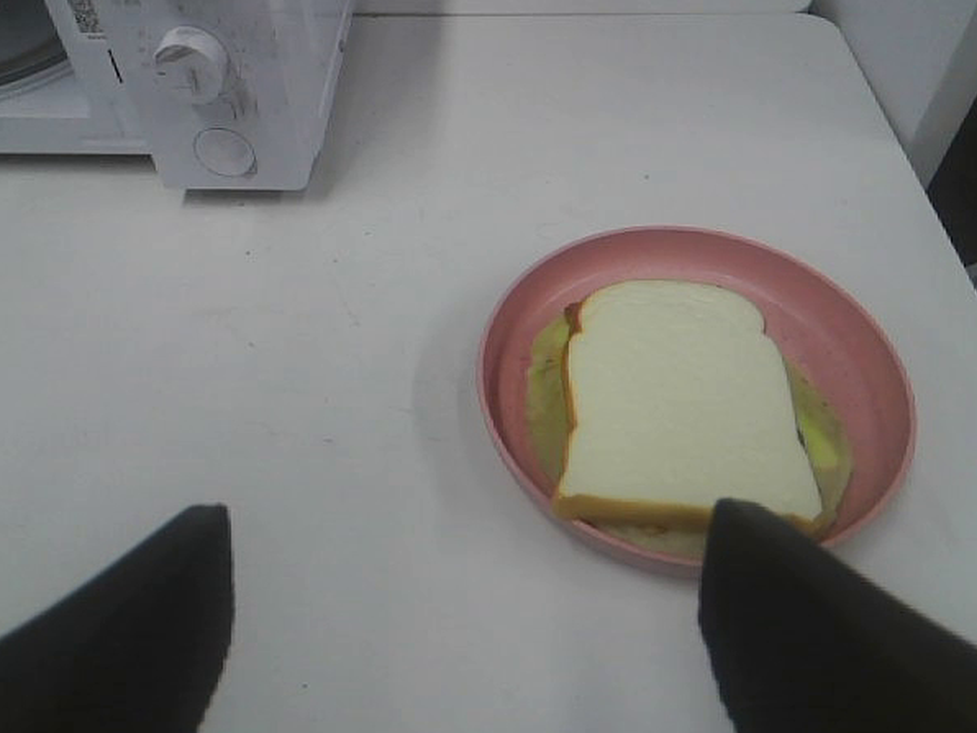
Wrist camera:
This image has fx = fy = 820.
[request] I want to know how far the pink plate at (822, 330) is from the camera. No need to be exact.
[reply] 44 cm
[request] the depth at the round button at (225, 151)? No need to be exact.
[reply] 50 cm
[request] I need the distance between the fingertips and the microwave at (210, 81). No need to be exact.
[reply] 39 cm
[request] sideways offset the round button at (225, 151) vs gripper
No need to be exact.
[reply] 14 cm left
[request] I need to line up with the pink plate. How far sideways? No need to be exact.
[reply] 19 cm right
